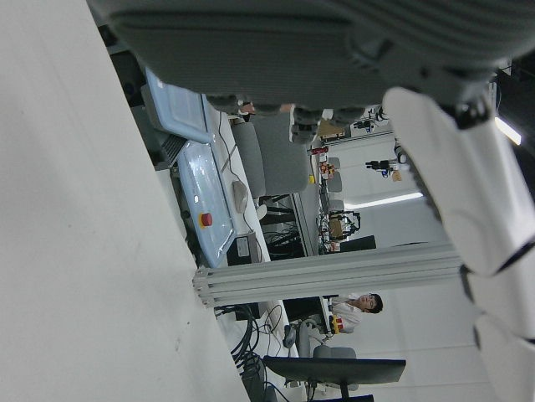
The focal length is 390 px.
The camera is 11.7 in above the table.
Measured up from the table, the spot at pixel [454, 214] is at 12.7 in.
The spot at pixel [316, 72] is 11.5 in above the table.
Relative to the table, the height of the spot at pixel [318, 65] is 11.5 in.
